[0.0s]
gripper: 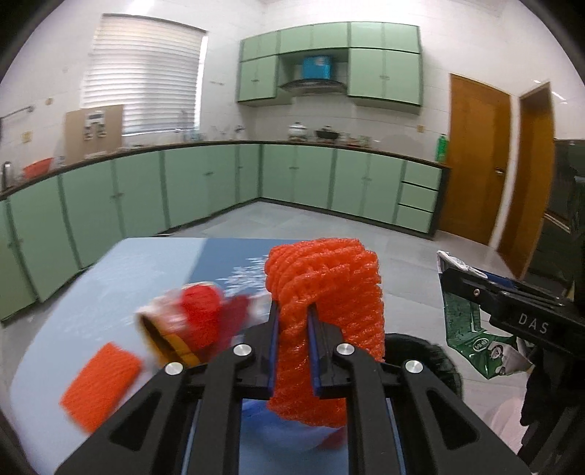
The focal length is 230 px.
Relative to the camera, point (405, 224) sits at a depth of 6.8 feet.
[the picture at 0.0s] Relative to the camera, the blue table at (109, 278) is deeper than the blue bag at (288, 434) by 0.6 feet.
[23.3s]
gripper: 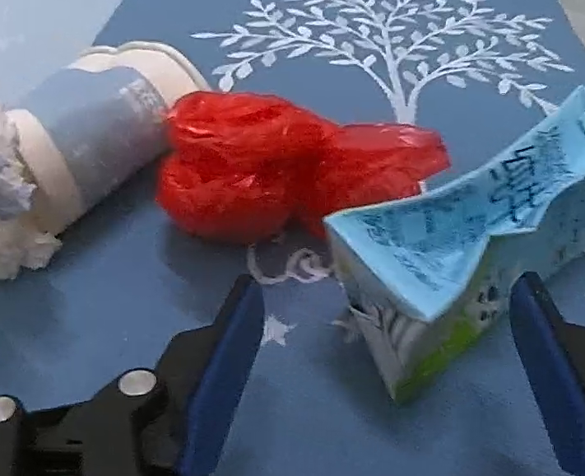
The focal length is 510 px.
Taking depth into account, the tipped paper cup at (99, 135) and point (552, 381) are 0.5 feet apart.
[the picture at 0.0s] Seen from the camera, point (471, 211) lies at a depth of 6.7 feet.
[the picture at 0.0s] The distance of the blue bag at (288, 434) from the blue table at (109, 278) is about 1.5 feet.
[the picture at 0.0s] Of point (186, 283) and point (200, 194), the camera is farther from point (200, 194).
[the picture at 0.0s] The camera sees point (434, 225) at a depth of 6.3 feet.
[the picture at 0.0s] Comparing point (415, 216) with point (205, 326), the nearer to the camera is point (205, 326).
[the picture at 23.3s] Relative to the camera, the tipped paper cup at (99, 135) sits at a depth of 0.5 feet.
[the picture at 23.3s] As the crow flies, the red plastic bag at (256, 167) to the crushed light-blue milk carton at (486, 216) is 0.2 feet.
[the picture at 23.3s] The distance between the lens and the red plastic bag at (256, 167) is 0.5 feet.
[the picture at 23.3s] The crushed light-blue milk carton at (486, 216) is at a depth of 0.4 feet.
